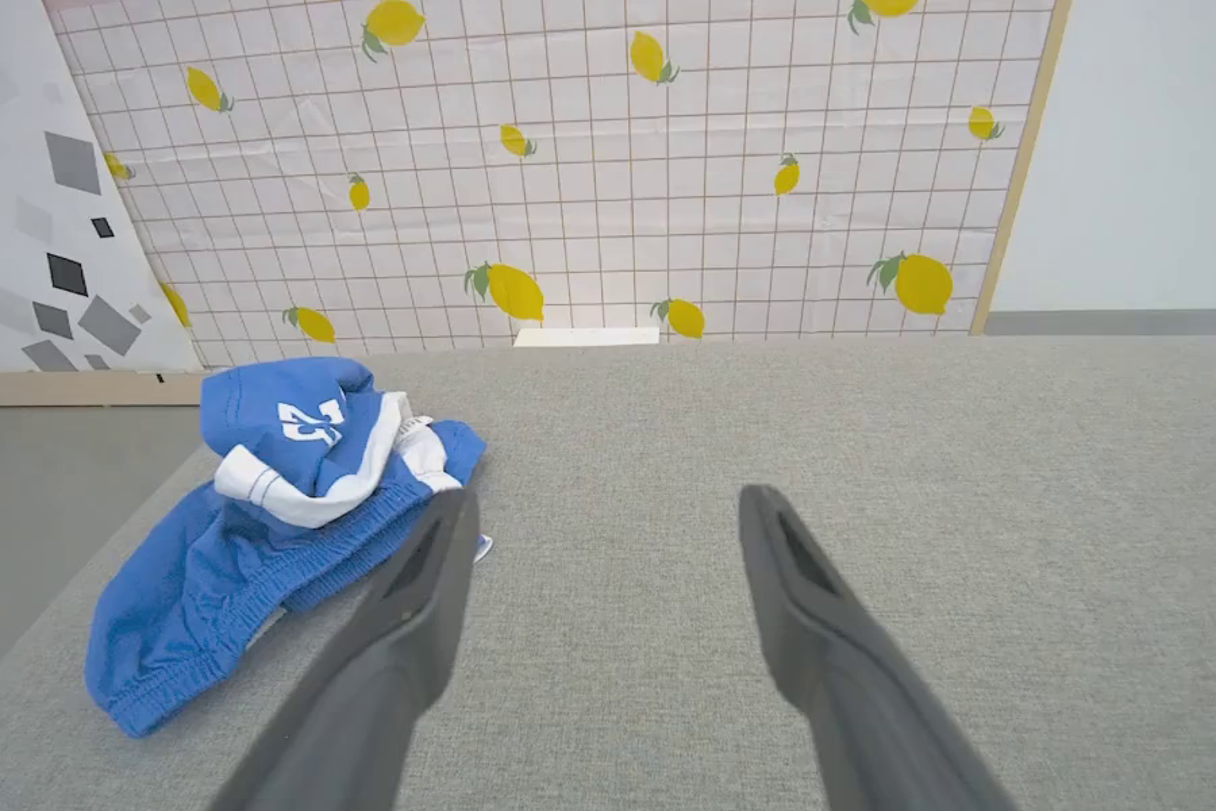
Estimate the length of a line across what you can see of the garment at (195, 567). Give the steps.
Physical size ≈ 18.7 cm
Opposite edges: (85, 676), (376, 390)
Size in pixels = √((376 − 85)² + (676 − 390)²) = 408 px
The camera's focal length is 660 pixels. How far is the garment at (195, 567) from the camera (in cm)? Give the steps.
Depth = focal length × physical size ÷ size in pixels = 660 × 18.7 ÷ 408 = 30.2 cm
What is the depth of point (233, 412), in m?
0.316
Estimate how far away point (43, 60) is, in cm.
85.6
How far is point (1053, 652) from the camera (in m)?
0.248
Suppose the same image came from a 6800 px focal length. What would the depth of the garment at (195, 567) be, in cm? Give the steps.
Depth = focal length × physical size ÷ size in pixels = 6800 × 18.7 ÷ 408 = 311.7 cm
